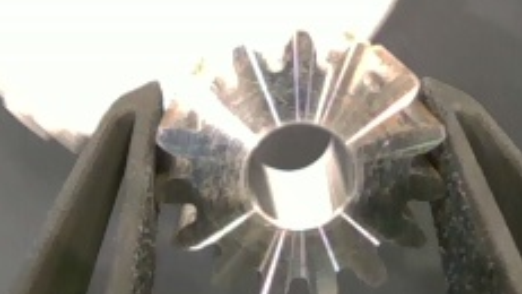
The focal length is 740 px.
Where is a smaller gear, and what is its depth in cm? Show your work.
Location: (272, 182)
Edge pixels: (170, 168), (430, 168)
Span in the image = 430 - 170 = 260 px
Physical span ≈ 3.8 cm
Distance from the camera = focal length * physical span / span in the image = 740 * 3.8 / 260 = 10.8 cm
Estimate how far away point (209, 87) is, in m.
0.106
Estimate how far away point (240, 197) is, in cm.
10.6
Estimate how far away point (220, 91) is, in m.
0.106
